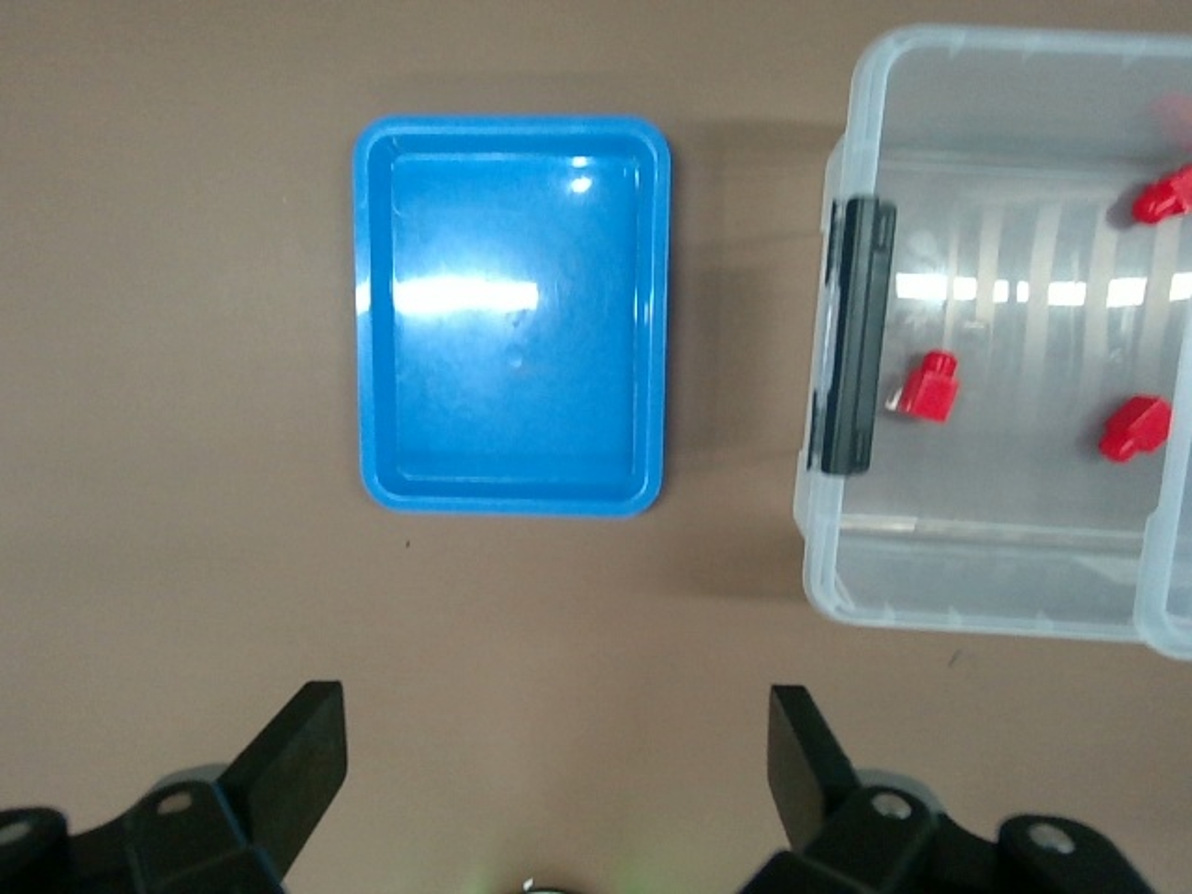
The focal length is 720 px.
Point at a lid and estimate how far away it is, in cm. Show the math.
Location: (511, 233)
Opposite edges: (512, 118), (512, 511)
Size in pixels = 511 - 118 = 393 px
Physical size ~ 32.7 cm
Depth = focal length * physical size / size in pixels = 720 * 32.7 / 393 = 59.9 cm
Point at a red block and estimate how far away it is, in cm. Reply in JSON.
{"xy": [1140, 427], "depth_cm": 59.9}
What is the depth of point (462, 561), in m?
0.671
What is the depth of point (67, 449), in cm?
66.7
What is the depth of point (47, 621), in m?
0.693
